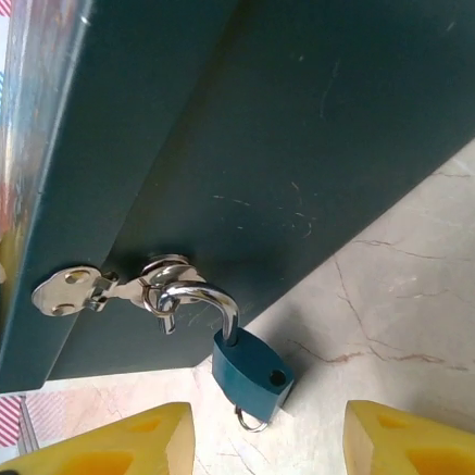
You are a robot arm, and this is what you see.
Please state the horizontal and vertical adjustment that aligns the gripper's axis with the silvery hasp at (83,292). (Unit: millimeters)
left 41, up 25

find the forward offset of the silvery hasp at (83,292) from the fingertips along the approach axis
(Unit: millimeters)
13

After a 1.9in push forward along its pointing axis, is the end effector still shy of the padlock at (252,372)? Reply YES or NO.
NO

